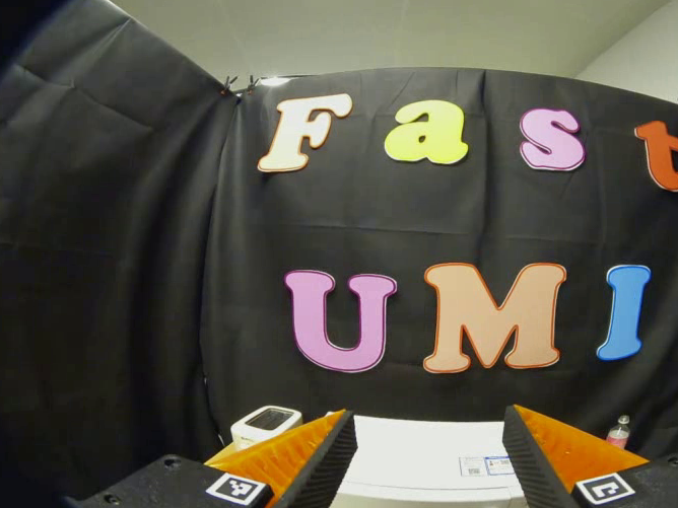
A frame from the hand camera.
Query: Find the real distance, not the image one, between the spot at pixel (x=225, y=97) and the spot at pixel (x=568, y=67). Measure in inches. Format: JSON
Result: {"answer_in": 88.2}
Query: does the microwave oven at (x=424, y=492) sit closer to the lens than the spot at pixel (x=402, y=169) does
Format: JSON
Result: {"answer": true}
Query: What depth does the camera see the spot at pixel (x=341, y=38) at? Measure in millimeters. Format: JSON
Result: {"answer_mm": 1853}
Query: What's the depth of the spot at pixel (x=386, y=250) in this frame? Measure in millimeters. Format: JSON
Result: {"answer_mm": 796}
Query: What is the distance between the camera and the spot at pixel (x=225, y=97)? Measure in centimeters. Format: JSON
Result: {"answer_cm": 105.8}
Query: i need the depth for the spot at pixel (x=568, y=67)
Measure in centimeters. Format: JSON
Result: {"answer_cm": 152.4}
